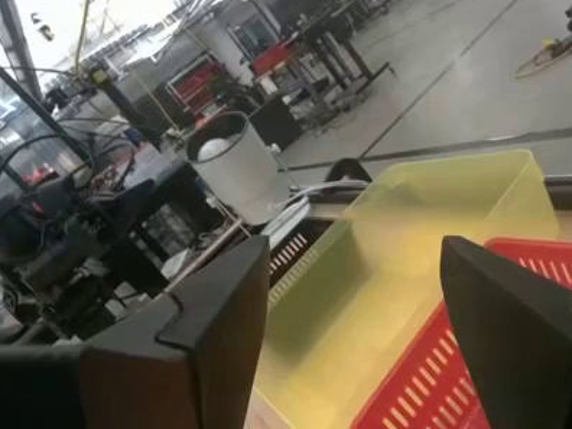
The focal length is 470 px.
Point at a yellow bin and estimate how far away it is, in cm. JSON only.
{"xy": [354, 301], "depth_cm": 46.0}
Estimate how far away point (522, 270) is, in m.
0.085
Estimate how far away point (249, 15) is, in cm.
364.1
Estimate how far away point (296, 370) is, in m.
0.429
